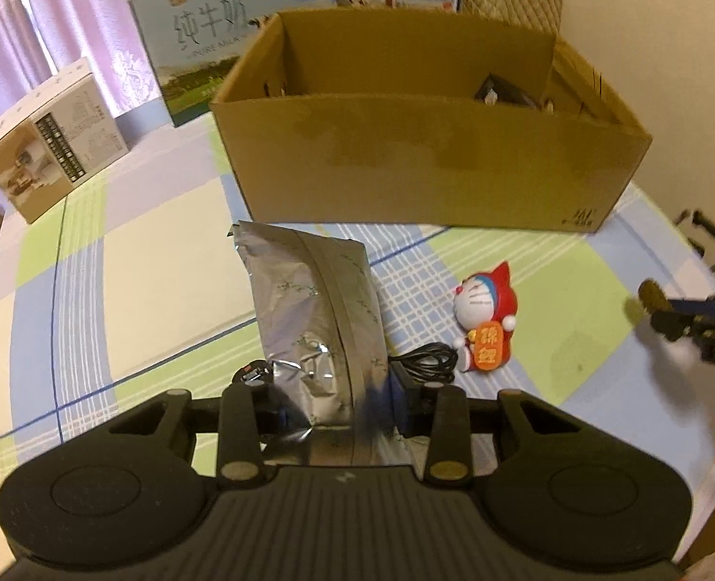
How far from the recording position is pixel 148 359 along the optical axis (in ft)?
0.824

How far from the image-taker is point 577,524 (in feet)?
0.138

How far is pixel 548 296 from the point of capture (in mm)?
274

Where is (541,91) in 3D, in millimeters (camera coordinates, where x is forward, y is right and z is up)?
(367, 242, 257)

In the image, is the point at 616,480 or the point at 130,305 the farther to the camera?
the point at 130,305

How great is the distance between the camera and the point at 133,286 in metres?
0.284

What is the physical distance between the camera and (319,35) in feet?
1.080

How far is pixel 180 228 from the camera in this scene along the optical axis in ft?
1.038

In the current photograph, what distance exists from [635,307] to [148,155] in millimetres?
578

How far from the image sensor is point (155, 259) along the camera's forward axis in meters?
0.299

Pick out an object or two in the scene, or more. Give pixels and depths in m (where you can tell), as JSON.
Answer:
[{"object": "milk carton case", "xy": [198, 40], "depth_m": 0.327}, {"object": "open cardboard box", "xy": [427, 170], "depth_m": 0.250}, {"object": "white product box", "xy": [54, 141], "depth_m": 0.289}, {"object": "silver foil bag", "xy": [317, 313], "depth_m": 0.129}, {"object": "coiled black cable", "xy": [427, 361]}]

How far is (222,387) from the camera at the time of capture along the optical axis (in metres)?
0.243

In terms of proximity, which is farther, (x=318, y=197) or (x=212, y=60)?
(x=212, y=60)

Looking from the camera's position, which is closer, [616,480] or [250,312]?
[616,480]

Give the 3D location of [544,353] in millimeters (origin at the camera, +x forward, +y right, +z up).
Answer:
(249, 147, -50)

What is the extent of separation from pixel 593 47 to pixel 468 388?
94.3 cm

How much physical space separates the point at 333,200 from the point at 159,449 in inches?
9.84

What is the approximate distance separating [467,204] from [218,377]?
0.790ft
